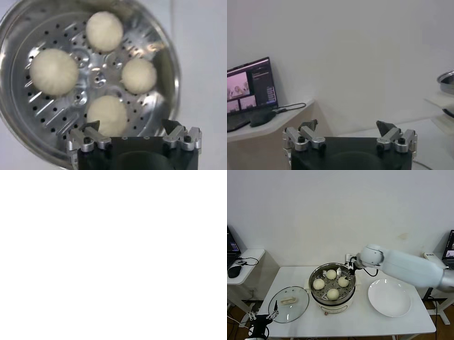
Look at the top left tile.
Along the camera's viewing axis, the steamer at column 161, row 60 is 31.4 cm out.
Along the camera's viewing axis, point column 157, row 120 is 29.5 cm out.
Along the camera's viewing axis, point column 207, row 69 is 46.7 cm out.
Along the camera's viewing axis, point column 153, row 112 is 30.9 cm out.
